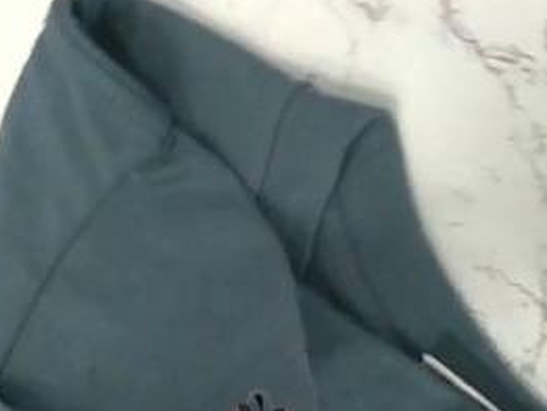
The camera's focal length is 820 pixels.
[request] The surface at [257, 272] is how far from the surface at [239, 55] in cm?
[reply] 6.6
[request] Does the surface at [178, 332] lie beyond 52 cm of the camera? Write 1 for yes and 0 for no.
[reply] 0
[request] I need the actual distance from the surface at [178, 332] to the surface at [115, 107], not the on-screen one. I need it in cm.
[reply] 7.6
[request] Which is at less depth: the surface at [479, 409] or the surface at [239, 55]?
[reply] surface at [479, 409]
